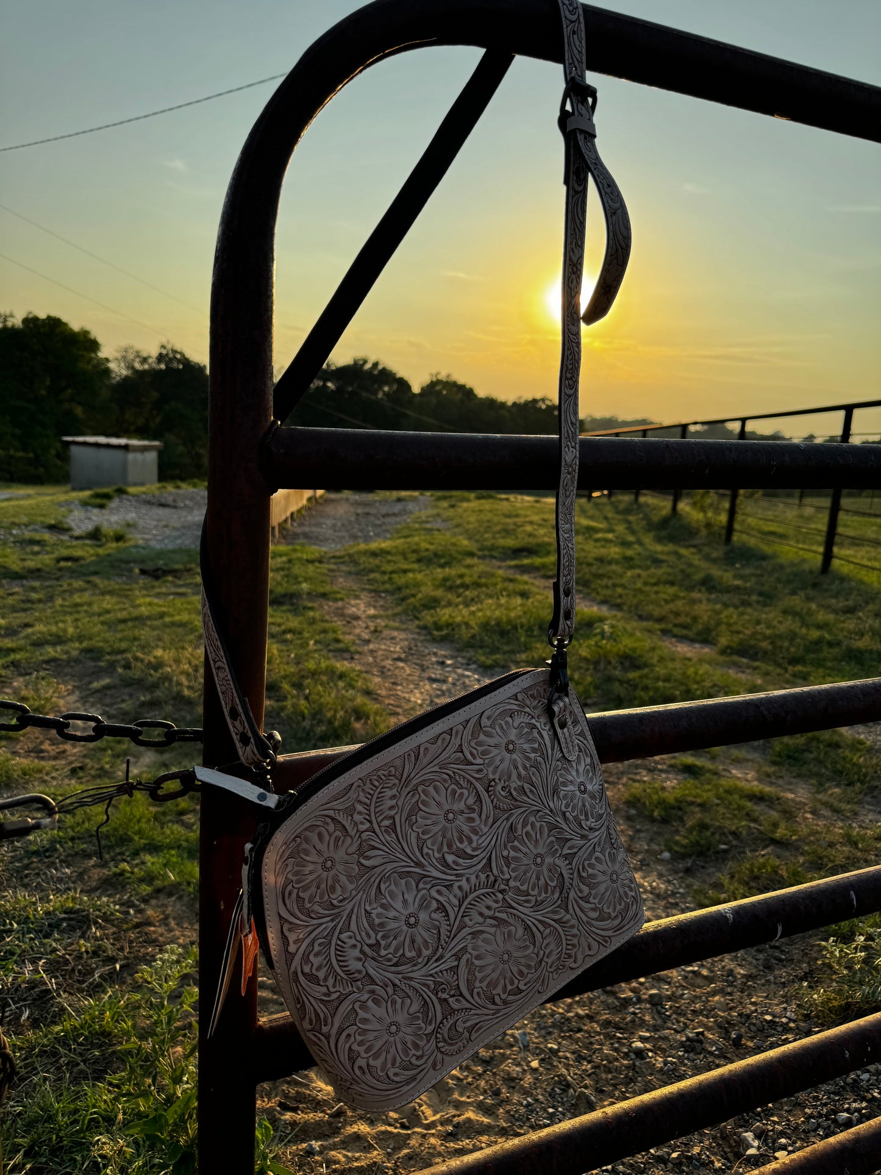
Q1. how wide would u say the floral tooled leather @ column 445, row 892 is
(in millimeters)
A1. 288mm

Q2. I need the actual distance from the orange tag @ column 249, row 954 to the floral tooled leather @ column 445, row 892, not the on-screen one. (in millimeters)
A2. 142mm

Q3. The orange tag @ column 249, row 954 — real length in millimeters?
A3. 52mm

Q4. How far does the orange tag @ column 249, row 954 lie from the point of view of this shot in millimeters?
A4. 668mm

